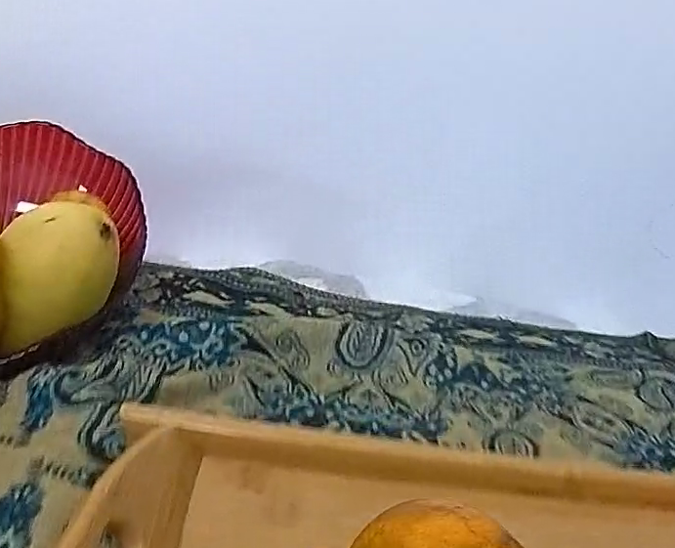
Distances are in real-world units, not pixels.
The spot at <48, 90> and the spot at <615, 308> are 57.4 centimeters apart.
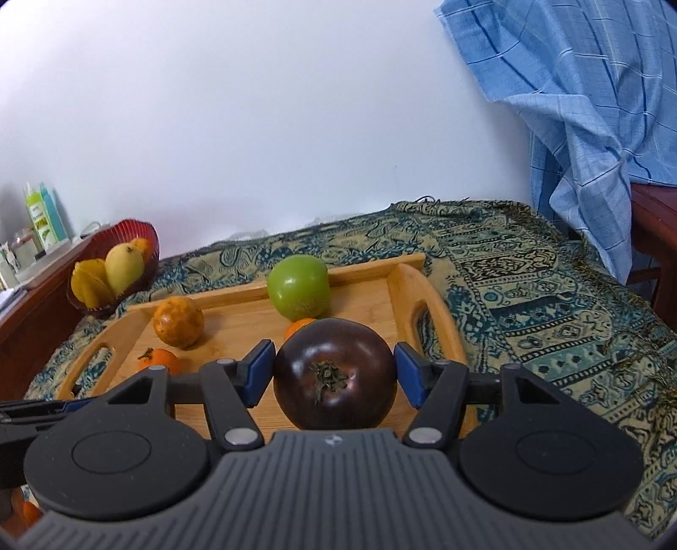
The spot at <598, 165> and the spot at <375, 53> are 42.9 centimeters apart.
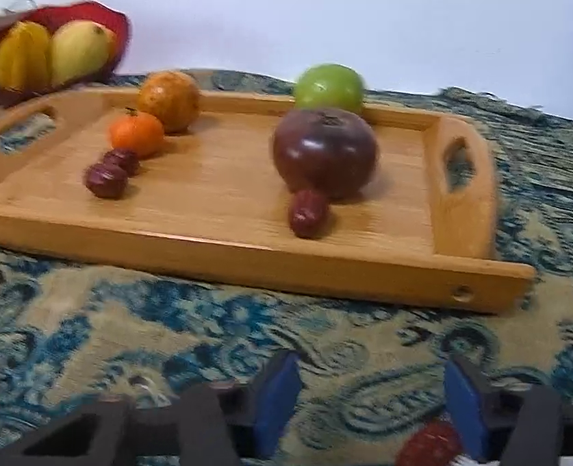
The spot at <543, 16> and the spot at <215, 353> are 70.0 centimeters apart.
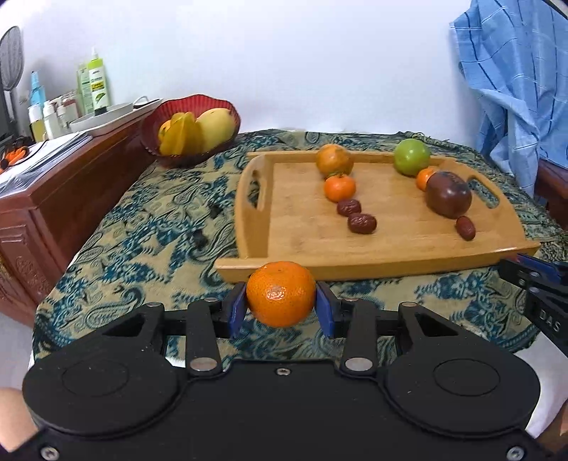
The spot at <298, 79> and the spot at <380, 188> are 45.6 centimeters apart.
